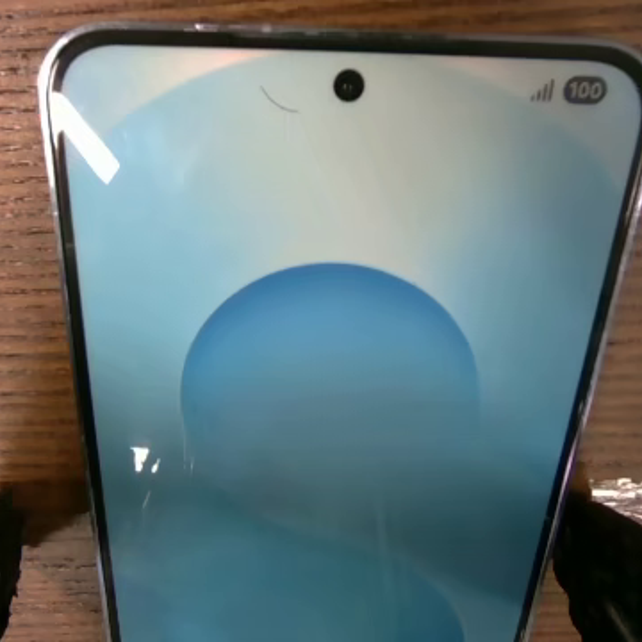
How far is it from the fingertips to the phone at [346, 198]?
The Euclidean distance from the gripper fingertips to the phone at [346, 198] is 5 centimeters.

